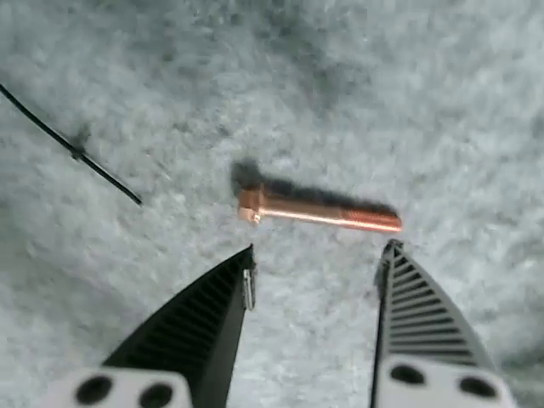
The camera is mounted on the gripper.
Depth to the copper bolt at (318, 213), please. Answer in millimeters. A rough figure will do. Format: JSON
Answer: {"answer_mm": 169}
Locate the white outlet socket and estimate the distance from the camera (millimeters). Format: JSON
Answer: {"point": null, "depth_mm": null}
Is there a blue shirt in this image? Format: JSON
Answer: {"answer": false}
